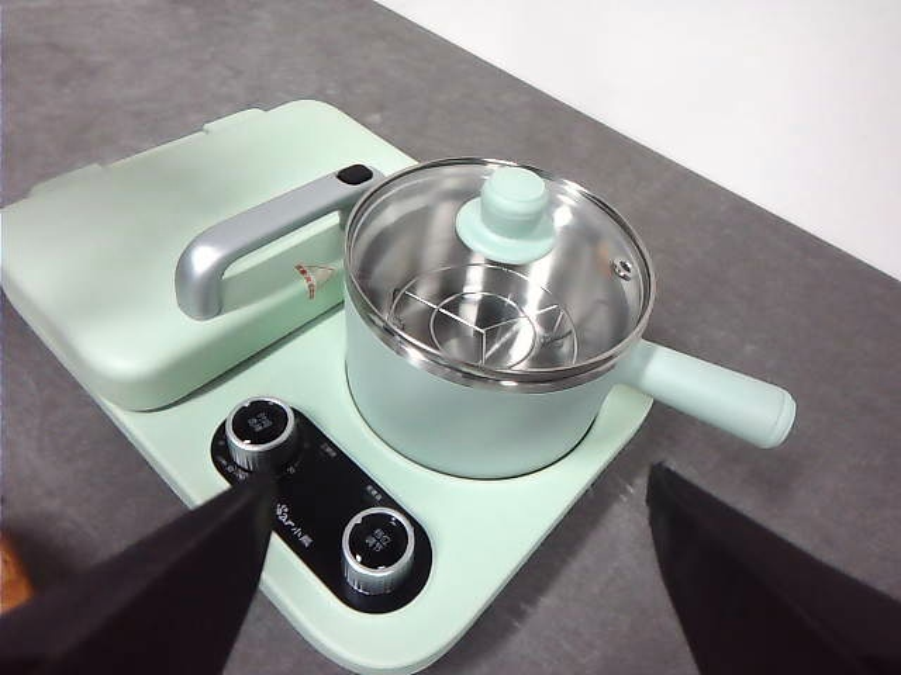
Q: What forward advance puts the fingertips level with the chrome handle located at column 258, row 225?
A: 23.0 cm.
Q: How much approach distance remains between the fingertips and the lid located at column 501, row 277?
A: 24.8 cm.
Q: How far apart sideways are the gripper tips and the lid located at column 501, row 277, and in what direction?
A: 2.3 cm right.
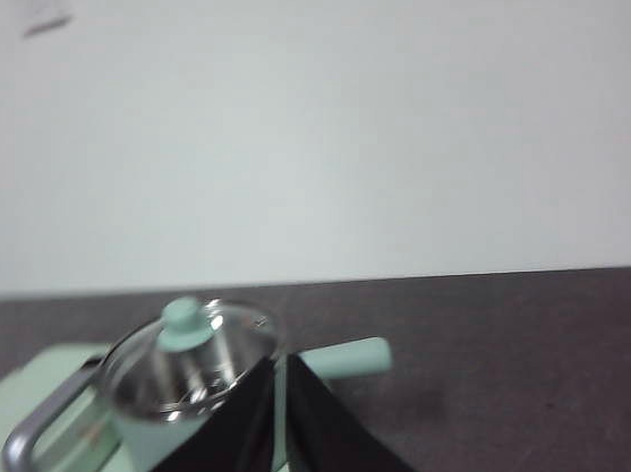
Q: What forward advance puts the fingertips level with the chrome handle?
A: 19.7 cm.
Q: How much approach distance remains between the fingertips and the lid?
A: 28.9 cm.
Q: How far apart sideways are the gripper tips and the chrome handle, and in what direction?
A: 19.2 cm left.
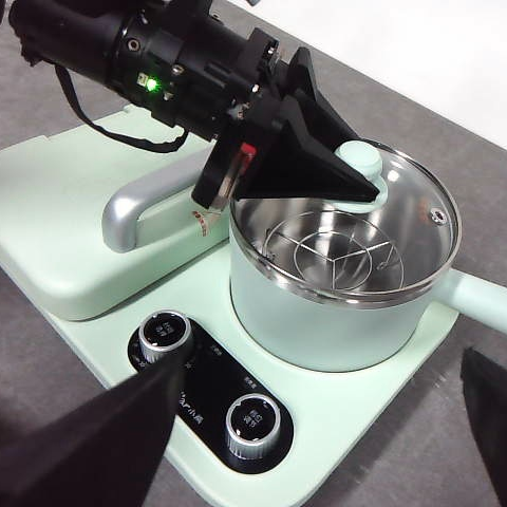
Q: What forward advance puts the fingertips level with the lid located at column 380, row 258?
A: 21.7 cm.
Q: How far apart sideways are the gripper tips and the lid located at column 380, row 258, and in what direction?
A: 4.2 cm right.
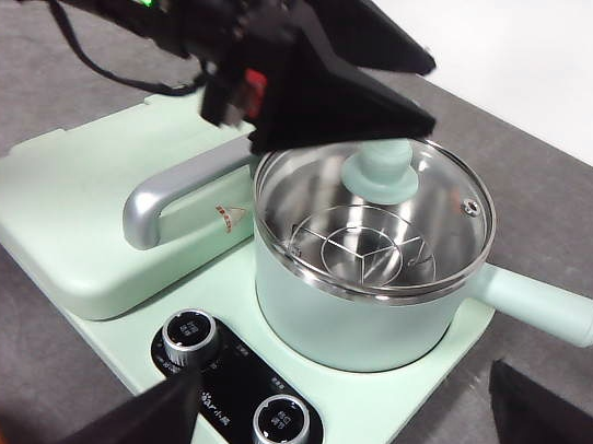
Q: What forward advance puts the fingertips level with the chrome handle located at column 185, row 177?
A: 22.8 cm.
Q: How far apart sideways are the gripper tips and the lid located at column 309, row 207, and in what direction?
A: 2.7 cm left.
